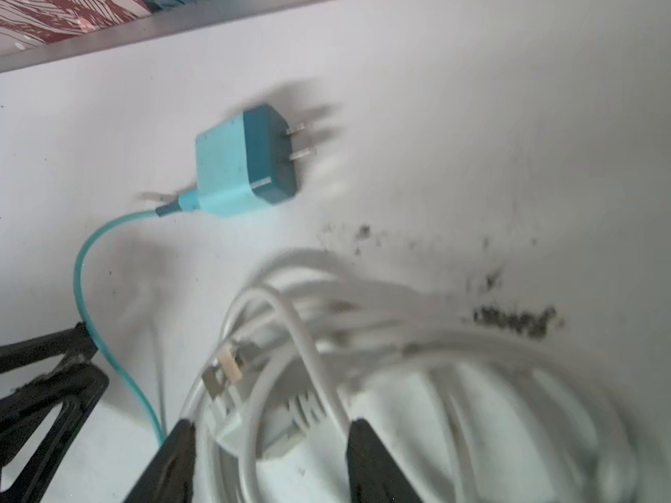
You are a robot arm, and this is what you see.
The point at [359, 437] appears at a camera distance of 0.09 m.
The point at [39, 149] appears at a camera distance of 0.25 m.
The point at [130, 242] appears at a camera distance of 0.21 m.
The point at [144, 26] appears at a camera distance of 0.26 m.
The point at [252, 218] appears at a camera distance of 0.18 m.
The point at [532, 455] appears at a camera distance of 0.13 m.
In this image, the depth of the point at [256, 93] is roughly 0.19 m.
